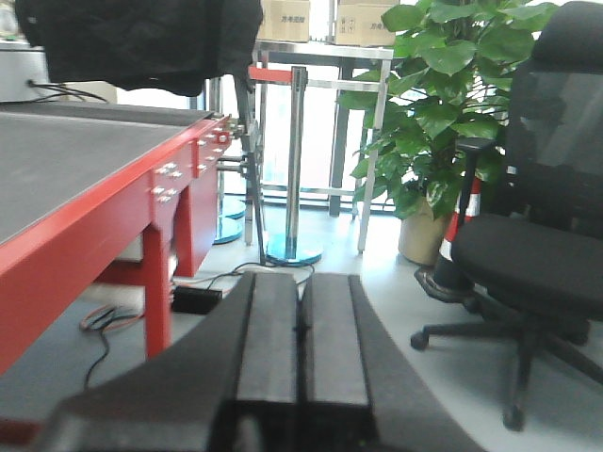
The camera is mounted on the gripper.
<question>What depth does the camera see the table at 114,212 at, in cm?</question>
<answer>The depth is 60.6 centimeters.</answer>
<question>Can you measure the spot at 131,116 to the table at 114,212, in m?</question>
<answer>About 0.603 meters apart.</answer>
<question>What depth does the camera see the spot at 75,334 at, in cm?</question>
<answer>The spot at 75,334 sits about 154.0 centimeters away.</answer>
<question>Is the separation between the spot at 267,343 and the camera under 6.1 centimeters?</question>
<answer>no</answer>
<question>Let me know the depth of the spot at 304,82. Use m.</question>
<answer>Roughly 1.888 meters from the viewpoint.</answer>
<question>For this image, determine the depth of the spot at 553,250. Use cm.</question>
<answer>About 128.5 centimeters.</answer>
